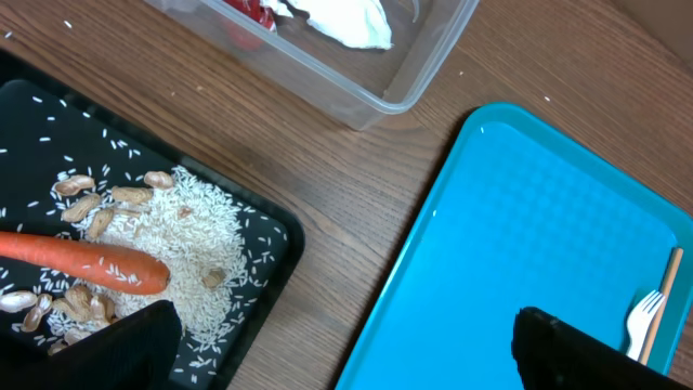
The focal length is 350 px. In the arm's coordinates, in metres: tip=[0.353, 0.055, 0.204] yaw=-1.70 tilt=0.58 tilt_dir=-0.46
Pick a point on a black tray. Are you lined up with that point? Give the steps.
Black tray: pixel (25, 82)
Going straight down, the gripper lands at: (294, 258)
Offset right in the picture ≈ -0.209 m
Offset up in the picture ≈ 0.133 m
Picture right, in the arm's axes = (cos(yaw), sin(yaw)) = (cos(-1.70), sin(-1.70)) = (-0.129, -0.992)
Picture up, in the arm's axes = (-sin(yaw), cos(yaw)) = (0.992, -0.129)
Move = offset right · picture right + offset up · picture up = -0.209 · (-0.129, -0.992) + 0.133 · (0.992, -0.129) = (0.159, 0.190) m
New position = tip + move = (0.353, 0.055) + (0.159, 0.190) = (0.512, 0.245) m
Distance to move = √(0.159² + 0.190²) = 0.248 m
Lined up (within 0.02 m)? 0.248 ≥ 0.02, so no
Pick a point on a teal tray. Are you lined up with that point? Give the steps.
Teal tray: pixel (545, 233)
Going straight down, the gripper lands at: (294, 258)
Offset right in the picture ≈ 0.249 m
Offset up in the picture ≈ 0.023 m
Picture right, in the arm's axes = (cos(yaw), sin(yaw)) = (cos(-1.70), sin(-1.70)) = (-0.129, -0.992)
Picture up, in the arm's axes = (-sin(yaw), cos(yaw)) = (0.992, -0.129)
Move = offset right · picture right + offset up · picture up = 0.249 · (-0.129, -0.992) + 0.023 · (0.992, -0.129) = (-0.009, -0.250) m
New position = tip + move = (0.353, 0.055) + (-0.009, -0.250) = (0.344, -0.195) m
Distance to move = √((-0.009)² + (-0.250)²) = 0.250 m
Lined up (within 0.02 m)? 0.250 ≥ 0.02, so no
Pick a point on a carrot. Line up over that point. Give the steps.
Carrot: pixel (88, 260)
Going straight down, the gripper lands at: (294, 258)
Offset right in the picture ≈ -0.148 m
Offset up in the picture ≈ -0.001 m
Picture right, in the arm's axes = (cos(yaw), sin(yaw)) = (cos(-1.70), sin(-1.70)) = (-0.129, -0.992)
Picture up, in the arm's axes = (-sin(yaw), cos(yaw)) = (0.992, -0.129)
Move = offset right · picture right + offset up · picture up = -0.148 · (-0.129, -0.992) + (-0.001) · (0.992, -0.129) = (0.018, 0.147) m
New position = tip + move = (0.353, 0.055) + (0.018, 0.147) = (0.371, 0.202) m
Distance to move = √(0.018² + 0.147²) = 0.148 m
Already lined up (within 0.02 m)? 0.148 ≥ 0.02, so no
